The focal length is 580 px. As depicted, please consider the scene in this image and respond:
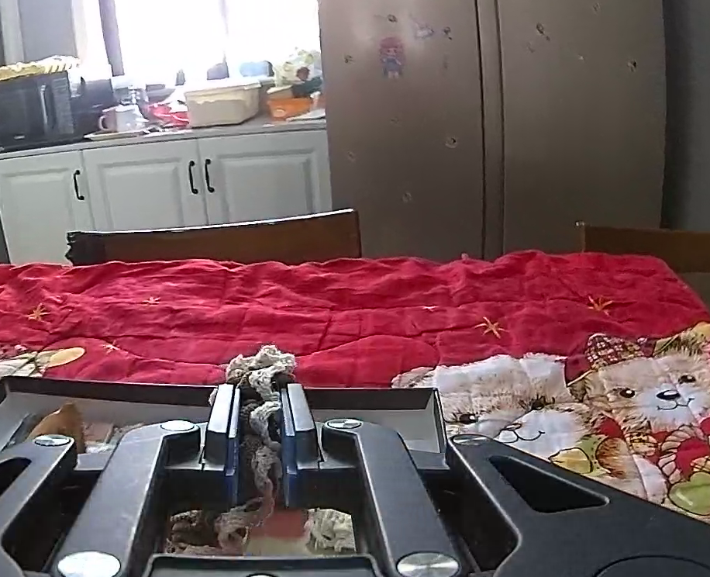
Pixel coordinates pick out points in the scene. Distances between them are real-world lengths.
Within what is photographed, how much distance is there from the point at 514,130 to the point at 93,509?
1445 millimetres

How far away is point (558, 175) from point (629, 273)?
88.5 cm

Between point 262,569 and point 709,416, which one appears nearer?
point 262,569

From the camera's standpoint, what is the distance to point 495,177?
1.424 meters

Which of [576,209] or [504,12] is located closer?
[504,12]

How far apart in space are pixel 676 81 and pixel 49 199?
2.115m

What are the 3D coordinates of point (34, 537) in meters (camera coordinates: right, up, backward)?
(-0.040, -0.034, -0.062)

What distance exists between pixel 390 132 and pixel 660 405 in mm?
1138

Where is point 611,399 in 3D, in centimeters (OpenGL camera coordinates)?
(19.2, -8.2, -39.5)

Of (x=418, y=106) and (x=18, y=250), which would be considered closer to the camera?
(x=418, y=106)

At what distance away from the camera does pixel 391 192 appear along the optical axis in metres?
1.463

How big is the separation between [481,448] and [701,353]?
0.435 metres

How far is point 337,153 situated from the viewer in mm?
1438

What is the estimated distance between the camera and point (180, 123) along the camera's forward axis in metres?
1.929

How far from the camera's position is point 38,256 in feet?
6.615

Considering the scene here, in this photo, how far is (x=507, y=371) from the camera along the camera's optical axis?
1.423ft

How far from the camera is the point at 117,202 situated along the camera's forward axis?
189.8 cm

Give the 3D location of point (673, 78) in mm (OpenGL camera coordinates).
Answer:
(894, 544, -1331)

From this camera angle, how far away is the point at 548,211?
56.71 inches

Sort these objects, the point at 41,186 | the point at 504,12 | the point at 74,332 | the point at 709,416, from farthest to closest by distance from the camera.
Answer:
1. the point at 41,186
2. the point at 504,12
3. the point at 74,332
4. the point at 709,416

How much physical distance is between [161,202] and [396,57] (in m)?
0.984

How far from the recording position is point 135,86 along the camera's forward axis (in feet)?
6.648

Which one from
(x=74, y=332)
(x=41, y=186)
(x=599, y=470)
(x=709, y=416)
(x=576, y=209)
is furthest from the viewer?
(x=41, y=186)
